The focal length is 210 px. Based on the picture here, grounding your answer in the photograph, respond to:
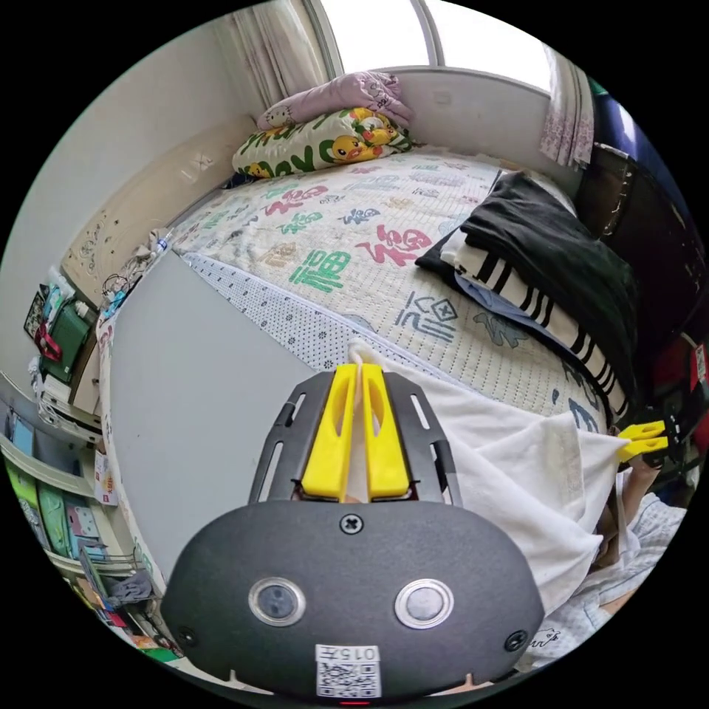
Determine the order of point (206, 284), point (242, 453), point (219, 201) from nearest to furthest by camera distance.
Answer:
point (242, 453) → point (206, 284) → point (219, 201)

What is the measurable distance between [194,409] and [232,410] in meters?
0.102

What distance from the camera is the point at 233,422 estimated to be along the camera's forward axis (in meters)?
0.281

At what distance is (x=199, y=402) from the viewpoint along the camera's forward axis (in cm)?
31.2

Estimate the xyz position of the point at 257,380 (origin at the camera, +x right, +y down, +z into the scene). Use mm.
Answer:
(-157, 31, 306)

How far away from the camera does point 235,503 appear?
0.731 ft

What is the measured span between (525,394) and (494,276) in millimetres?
180

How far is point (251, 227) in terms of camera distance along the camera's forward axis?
1.994ft

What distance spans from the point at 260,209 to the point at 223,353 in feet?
2.477

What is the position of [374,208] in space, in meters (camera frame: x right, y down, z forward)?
(0.053, -0.442, 0.504)

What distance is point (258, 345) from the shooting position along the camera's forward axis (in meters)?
0.337

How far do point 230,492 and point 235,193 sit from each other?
1.837 m

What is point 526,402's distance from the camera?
0.234 meters

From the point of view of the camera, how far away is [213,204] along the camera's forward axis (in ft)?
3.686

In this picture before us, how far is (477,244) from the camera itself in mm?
255

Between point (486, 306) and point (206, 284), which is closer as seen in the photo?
point (486, 306)

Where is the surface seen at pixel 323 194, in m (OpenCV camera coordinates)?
(-0.122, -0.632, 0.631)

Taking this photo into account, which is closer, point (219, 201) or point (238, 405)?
point (238, 405)

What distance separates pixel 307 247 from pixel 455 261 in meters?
0.353

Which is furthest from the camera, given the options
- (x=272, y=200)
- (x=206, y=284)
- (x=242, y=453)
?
(x=272, y=200)

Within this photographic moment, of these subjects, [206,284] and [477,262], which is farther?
[206,284]

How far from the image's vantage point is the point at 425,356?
29.1cm

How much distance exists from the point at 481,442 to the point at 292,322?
34.4cm
